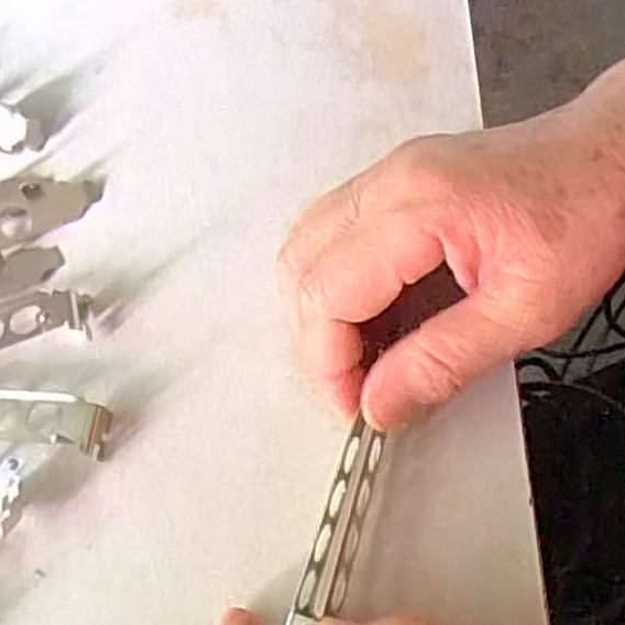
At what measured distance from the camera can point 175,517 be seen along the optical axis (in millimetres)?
296

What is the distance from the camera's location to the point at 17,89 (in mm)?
374

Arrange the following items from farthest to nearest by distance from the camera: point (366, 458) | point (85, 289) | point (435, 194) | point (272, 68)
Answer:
point (272, 68), point (85, 289), point (366, 458), point (435, 194)

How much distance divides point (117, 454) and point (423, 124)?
18.5cm

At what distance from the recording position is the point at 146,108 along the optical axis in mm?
365

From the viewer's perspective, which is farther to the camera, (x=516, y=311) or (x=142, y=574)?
(x=142, y=574)

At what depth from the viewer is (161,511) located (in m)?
0.297

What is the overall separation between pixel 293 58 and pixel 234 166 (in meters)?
0.060

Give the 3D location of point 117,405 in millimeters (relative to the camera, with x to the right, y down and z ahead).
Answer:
(-74, 35, 312)

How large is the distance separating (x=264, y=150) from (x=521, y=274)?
145 millimetres

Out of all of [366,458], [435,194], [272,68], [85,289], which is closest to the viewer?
[435,194]

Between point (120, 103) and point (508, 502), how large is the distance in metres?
0.237

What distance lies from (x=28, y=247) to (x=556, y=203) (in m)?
0.213

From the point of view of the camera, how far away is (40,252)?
0.339m

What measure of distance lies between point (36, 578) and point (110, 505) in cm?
3.4

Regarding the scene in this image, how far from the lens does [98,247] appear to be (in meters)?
0.338

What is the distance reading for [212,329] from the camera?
12.57 inches

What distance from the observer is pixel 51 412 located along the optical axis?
0.304 meters

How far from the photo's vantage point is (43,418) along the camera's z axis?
305mm

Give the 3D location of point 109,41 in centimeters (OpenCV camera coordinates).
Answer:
(-9.3, -12.5, 38.0)

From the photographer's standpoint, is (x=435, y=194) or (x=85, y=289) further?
(x=85, y=289)

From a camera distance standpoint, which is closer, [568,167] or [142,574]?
[568,167]

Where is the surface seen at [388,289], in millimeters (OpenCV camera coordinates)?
(25, -7, 256)
